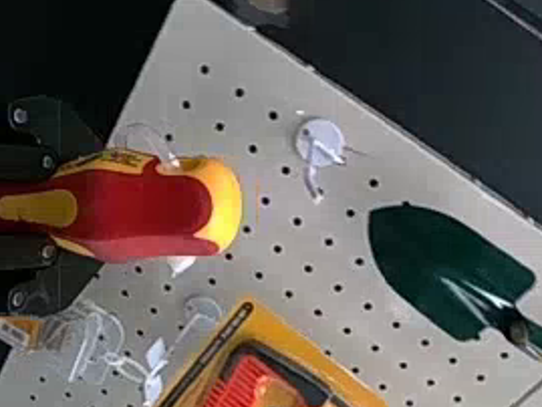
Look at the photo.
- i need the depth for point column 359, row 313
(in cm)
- 35.3 cm.
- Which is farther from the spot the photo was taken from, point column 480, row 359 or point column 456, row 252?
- Point column 480, row 359.
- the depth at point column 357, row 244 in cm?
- 33.4 cm.
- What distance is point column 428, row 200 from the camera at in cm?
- 31.3 cm.
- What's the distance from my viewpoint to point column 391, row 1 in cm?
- 30.2 cm.
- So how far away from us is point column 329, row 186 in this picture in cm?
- 32.3 cm.
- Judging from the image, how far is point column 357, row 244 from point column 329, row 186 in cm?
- 5.2 cm.
